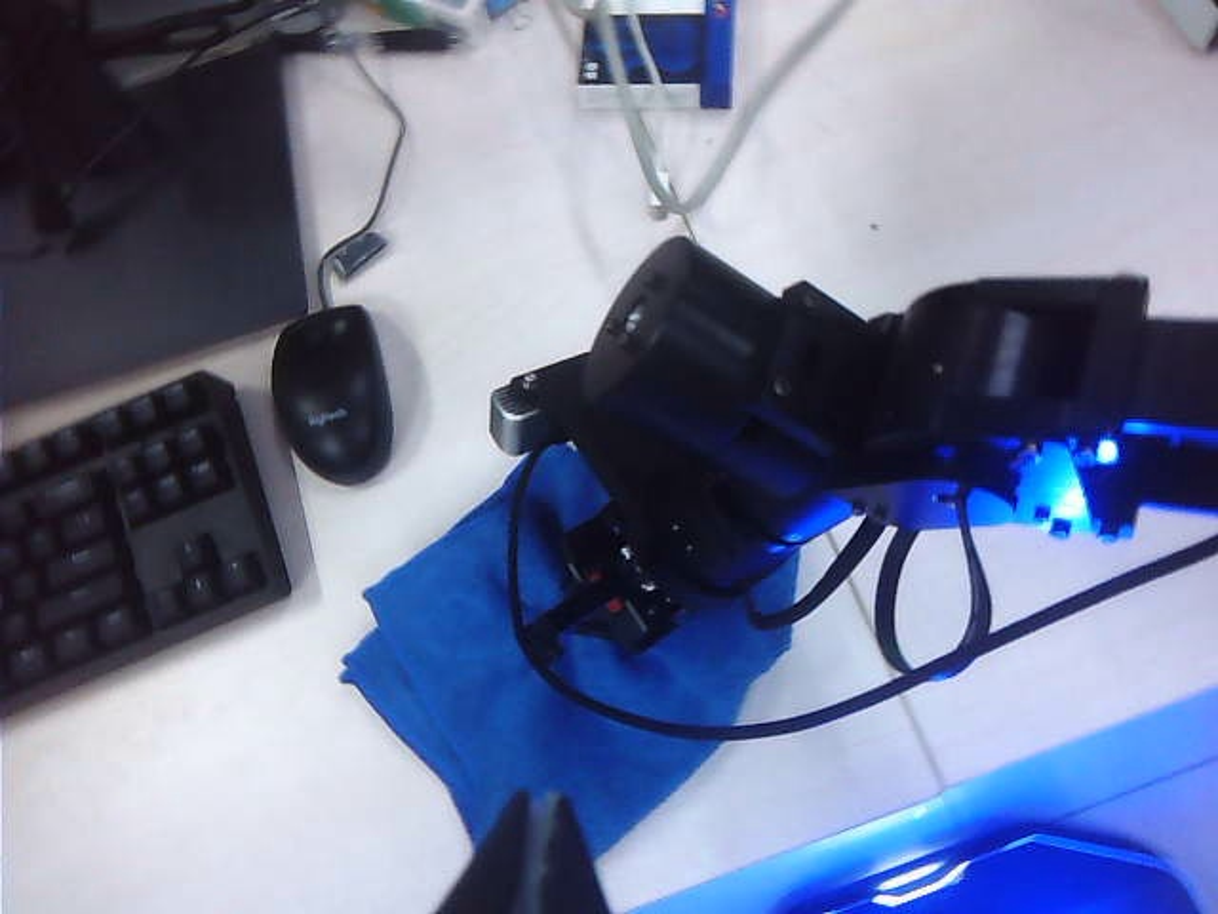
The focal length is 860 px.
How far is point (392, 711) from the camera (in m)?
0.422
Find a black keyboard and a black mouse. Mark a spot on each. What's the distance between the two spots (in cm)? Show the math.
Black keyboard: at (137, 532), depth: about 45.9 cm
Black mouse: at (328, 370), depth: about 47.8 cm
Difference across the image: about 12.8 cm
Depth difference = 47.8 - 45.9 = 1.9 cm
Straight-line distance = sqrt(difference across the image^2 + depth difference^2) = sqrt(12.8^2 + 1.9^2) = 12.9 cm
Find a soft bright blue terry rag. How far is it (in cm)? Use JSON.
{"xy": [442, 671], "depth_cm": 42.1}
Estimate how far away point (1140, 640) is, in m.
0.418
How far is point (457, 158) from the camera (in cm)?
55.5
